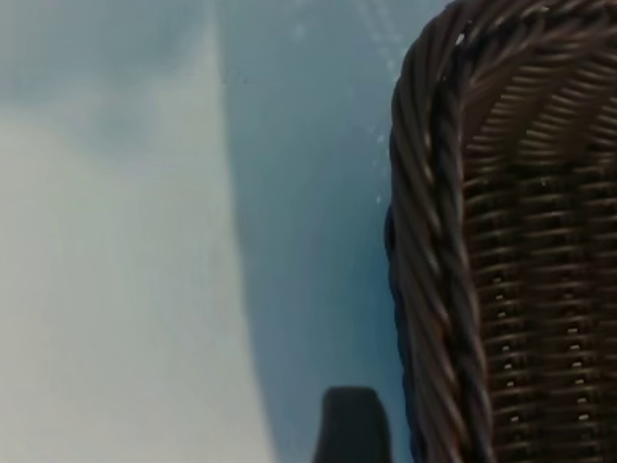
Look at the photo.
**Length of the straight line joining the surface at (274, 361) and the surface at (503, 34)?
A: 2.3 inches
B: 9.6 inches
C: 6.0 inches
D: 3.7 inches**
C

**Is the surface at (128, 16) more distant from the camera than 20 inches?
A: Yes
B: No**
B

**How far from the camera would you say the surface at (274, 361) is?
A: 3.9 inches
B: 23.9 inches
C: 13.0 inches
D: 7.1 inches**
C

